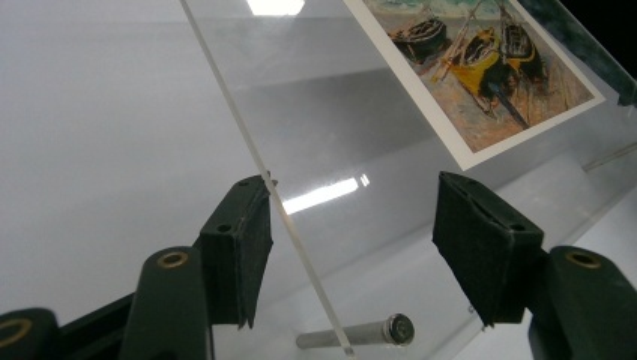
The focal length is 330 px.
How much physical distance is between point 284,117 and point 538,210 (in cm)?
19.4

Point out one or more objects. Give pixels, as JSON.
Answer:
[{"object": "small metal standoff pin", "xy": [356, 335]}]

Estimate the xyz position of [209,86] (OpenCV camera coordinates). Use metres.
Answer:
(-0.067, -0.058, 0.201)

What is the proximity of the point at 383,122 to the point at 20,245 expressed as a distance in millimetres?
201

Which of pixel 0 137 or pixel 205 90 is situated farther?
pixel 205 90

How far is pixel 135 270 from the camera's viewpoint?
134 millimetres

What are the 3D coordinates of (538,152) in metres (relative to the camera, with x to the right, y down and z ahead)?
(0.191, -0.024, 0.281)

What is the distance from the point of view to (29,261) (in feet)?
0.41

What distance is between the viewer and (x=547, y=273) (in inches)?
2.51

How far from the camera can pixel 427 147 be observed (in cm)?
23.1

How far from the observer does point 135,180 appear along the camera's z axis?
154 mm

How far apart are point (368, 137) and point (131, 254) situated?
0.485 feet

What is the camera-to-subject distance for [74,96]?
166 millimetres

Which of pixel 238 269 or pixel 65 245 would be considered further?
pixel 65 245

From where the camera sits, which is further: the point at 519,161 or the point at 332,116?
the point at 519,161

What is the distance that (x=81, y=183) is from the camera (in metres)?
0.14

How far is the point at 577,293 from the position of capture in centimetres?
5.6

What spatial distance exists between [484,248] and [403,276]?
103 mm
